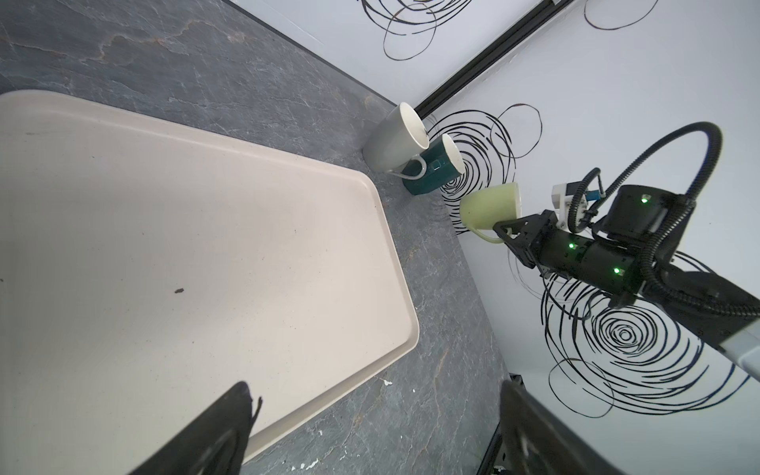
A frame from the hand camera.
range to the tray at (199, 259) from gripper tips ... 8.1 inches
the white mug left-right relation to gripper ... Right
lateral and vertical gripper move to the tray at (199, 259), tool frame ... 6.0 inches left / 1.1 inches down
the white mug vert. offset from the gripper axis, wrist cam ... 0.8 inches up
